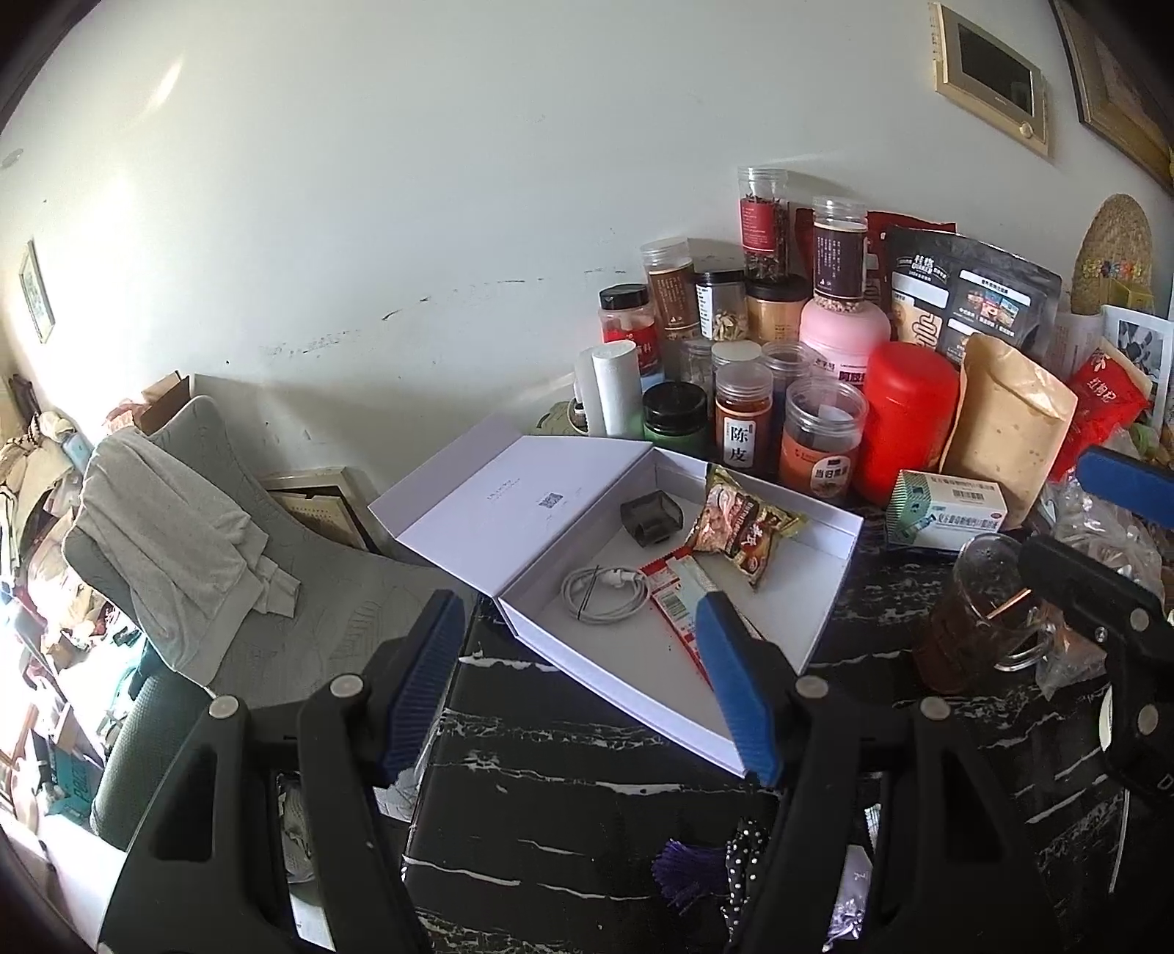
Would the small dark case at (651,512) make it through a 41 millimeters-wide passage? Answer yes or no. No.
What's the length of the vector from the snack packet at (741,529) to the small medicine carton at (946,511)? Approximately 206 millimeters.
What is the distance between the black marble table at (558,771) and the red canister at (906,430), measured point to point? Approximately 426 millimeters.
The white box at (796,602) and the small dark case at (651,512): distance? Approximately 163 millimeters.
